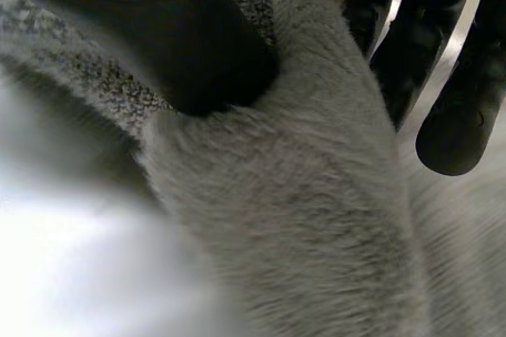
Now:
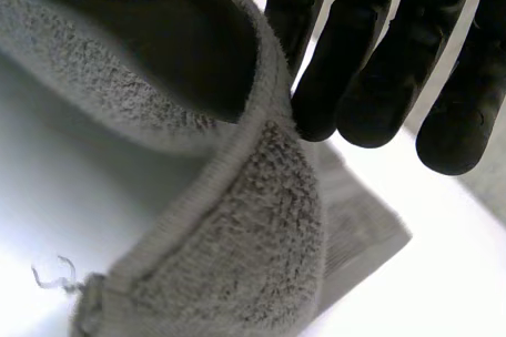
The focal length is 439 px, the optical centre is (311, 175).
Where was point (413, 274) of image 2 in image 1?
out of view
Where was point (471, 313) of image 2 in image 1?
out of view
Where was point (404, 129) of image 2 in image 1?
out of view
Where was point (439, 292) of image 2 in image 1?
out of view
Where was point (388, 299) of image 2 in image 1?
out of view
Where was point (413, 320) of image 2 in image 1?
out of view
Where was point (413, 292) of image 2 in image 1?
out of view
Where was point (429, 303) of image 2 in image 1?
out of view
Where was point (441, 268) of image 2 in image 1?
out of view
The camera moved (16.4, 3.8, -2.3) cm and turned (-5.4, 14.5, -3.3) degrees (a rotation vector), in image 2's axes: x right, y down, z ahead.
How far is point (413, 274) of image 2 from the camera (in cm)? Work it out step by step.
In image 1: out of view, so can't triangulate
Depth by eye ≈ 41.5 cm
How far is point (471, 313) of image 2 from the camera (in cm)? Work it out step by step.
In image 1: out of view, so can't triangulate
Depth by eye ≈ 41.8 cm
